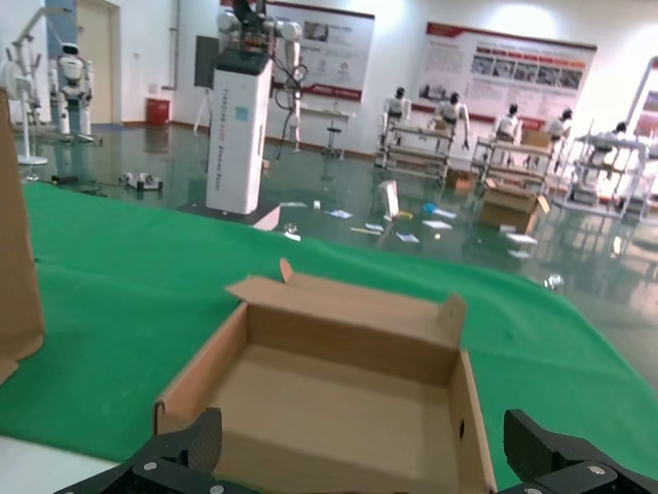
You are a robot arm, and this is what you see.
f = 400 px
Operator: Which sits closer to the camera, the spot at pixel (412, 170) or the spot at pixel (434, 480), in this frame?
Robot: the spot at pixel (434, 480)
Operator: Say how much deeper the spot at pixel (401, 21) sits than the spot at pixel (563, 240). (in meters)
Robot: ~1.83 metres
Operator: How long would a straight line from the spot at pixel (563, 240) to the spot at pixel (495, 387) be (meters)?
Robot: ~4.52 metres
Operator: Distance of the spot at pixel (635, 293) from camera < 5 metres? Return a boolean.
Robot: true
